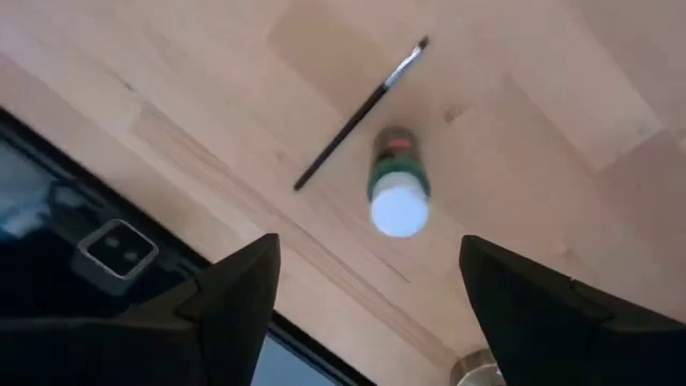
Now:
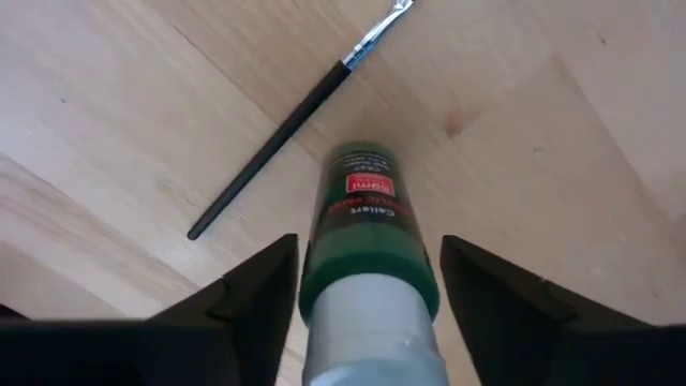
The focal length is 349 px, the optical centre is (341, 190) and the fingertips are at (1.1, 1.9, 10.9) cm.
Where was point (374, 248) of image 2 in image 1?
[400, 163]
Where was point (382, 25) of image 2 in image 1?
[406, 62]
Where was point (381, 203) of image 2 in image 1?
[404, 149]
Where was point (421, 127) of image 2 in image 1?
[430, 117]
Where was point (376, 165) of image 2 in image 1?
[404, 136]
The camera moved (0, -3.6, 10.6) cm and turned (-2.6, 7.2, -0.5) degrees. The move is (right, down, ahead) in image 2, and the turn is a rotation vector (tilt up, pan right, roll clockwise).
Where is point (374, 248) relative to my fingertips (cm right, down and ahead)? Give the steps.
Match in image 1: (400, 163)
Lens distortion: small
With the camera's turn undone = (400, 163) rotated by (2.6, -7.2, 0.5) degrees = (356, 148)
Parallax in y = 148 - 248 = -100 px
Pixels from centre = 148 - 190 = -42 px
Depth = (focal length * move down - pixels from centre * move ahead) / parallax = (349 * (-3.6) - (-42) * 10.6) / (-100) = (-1256.4 - (-445.2)) / (-100) = -811.2 / (-100) = 8.1 cm
Right of the camera = (x - centre x) * depth / focal length = (374 - 341) * 8.1 / 349 = 0.8 cm
Down from the camera = (y - centre y) * depth / focal length = (248 - 190) * 8.1 / 349 = 1.3 cm
Offset = (right, down, depth) - fingertips = (0.8, 1.3, 8.1) - (1.1, 1.9, 10.9) = (-0.3, -0.6, -2.8) cm
Is that point where the fingertips would close? maybe
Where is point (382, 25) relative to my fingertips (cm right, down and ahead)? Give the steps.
Match in image 1: (406, 62)
Lens distortion: small
With the camera's turn undone = (406, 62) rotated by (2.6, -7.2, 0.5) degrees = (363, 46)
Parallax in y = 46 - 25 = 21 px
Pixels from centre = 46 - 190 = -144 px
Depth = (focal length * move down - pixels from centre * move ahead) / parallax = (349 * (-3.6) - (-144) * 10.6) / 21 = (-1256.4 - (-1526.4)) / 21 = 270 / 21 = 12.9 cm
Right of the camera = (x - centre x) * depth / focal length = (382 - 341) * 12.9 / 349 = 1.5 cm
Down from the camera = (y - centre y) * depth / focal length = (25 - 190) * 12.9 / 349 = -6.1 cm
Offset = (right, down, depth) - fingertips = (1.5, -6.1, 12.9) - (1.1, 1.9, 10.9) = (0.4, -8.0, 2.0) cm
Is that point where the fingertips would close? no
